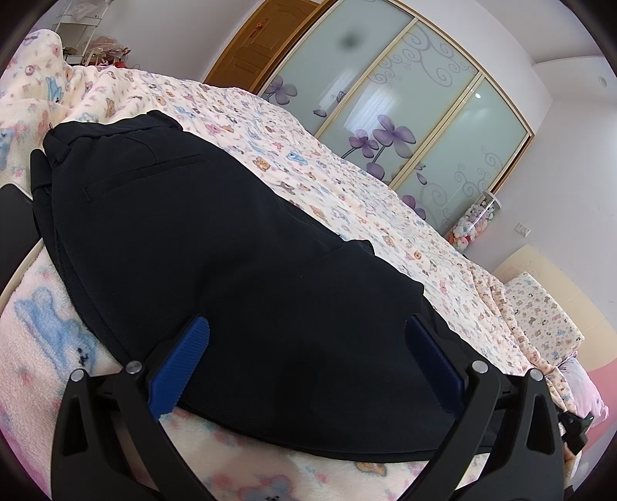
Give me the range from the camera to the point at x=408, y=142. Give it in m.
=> 1.906 meters.
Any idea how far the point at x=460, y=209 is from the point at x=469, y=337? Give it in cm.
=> 217.1 centimeters.
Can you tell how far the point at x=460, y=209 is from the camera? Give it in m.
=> 2.072 meters.
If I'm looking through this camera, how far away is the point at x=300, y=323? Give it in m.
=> 0.146 meters.
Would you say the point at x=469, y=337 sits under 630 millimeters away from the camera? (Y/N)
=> Y.
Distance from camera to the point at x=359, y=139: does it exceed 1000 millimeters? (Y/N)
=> Y.
